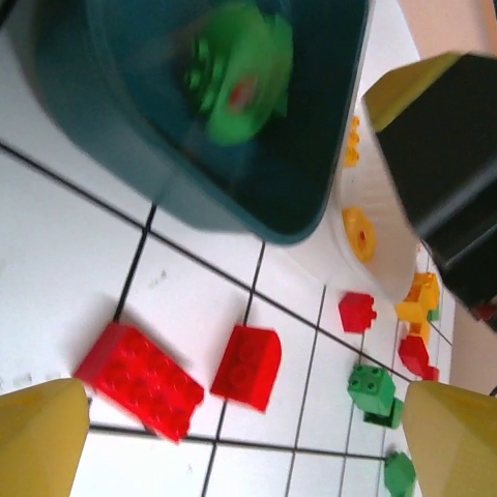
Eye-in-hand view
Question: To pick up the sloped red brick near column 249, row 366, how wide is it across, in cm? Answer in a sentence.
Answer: A grasp on the sloped red brick near column 249, row 366 requires a jaw opening of about 3.6 cm.

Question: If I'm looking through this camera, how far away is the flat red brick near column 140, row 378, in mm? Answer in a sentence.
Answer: Seen from the camera, the flat red brick near column 140, row 378 lies at a depth of 190 mm.

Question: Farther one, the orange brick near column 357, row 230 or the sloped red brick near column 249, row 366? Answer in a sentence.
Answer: Comparing the sloped red brick near column 249, row 366 and the orange brick near column 357, row 230, the more distant object is the orange brick.

